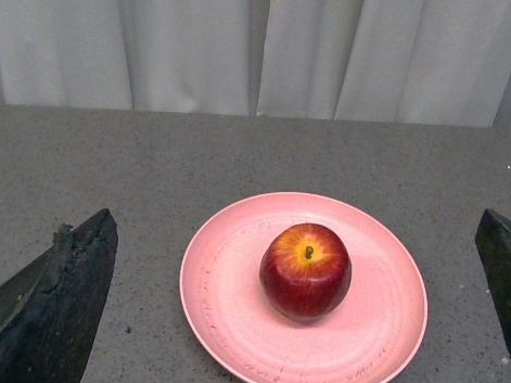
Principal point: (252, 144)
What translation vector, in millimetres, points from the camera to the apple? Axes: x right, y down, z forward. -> (46, 98, 358)
